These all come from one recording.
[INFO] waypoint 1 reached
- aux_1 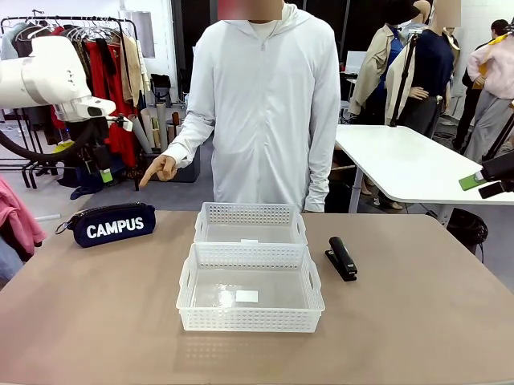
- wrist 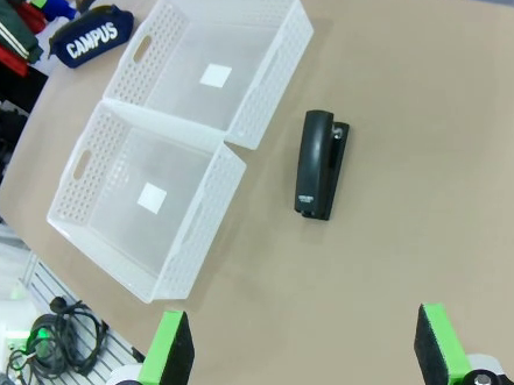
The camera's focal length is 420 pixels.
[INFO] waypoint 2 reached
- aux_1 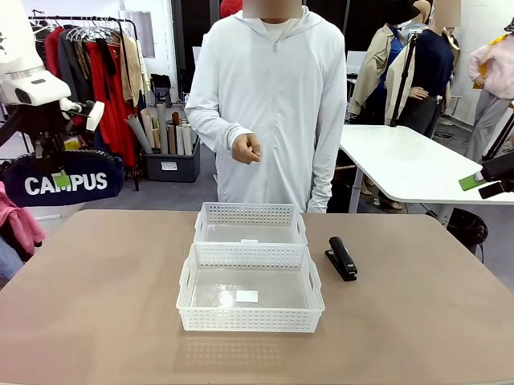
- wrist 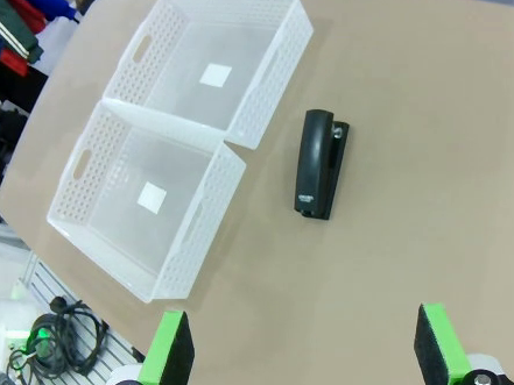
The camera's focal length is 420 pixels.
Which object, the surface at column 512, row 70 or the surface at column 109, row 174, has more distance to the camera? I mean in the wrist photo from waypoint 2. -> the surface at column 109, row 174
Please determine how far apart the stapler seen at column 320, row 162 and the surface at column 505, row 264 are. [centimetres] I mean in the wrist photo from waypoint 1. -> 21.8 cm
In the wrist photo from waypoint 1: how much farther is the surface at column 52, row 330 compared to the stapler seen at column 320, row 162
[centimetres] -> 39.9 cm
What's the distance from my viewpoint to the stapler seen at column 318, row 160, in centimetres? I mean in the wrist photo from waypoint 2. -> 44.3 cm
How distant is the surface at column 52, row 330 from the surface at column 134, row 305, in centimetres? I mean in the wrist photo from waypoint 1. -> 41.3 cm
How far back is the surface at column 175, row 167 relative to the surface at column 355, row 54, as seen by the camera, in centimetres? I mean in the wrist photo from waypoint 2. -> 9.6 cm
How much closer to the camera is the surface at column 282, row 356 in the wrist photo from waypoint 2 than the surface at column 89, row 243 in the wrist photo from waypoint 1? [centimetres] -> 15.9 cm
